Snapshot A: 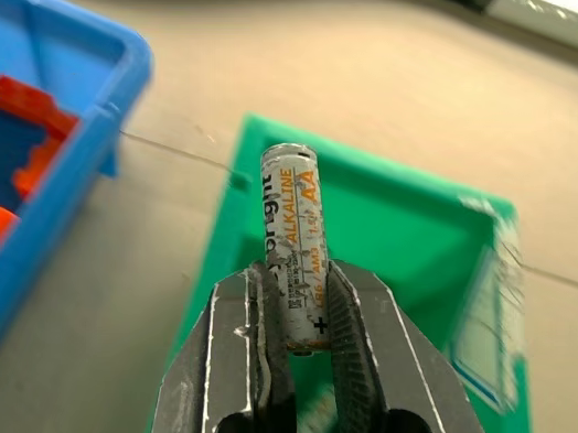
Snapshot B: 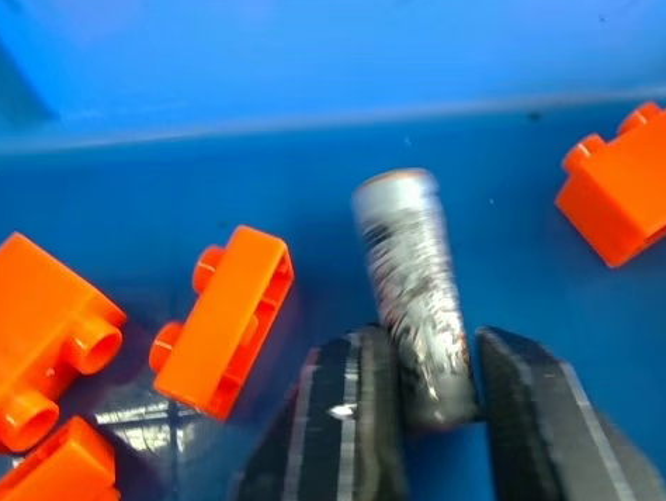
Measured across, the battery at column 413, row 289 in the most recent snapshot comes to 0.6 inches.
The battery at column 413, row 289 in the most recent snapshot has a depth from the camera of 3.7 inches.
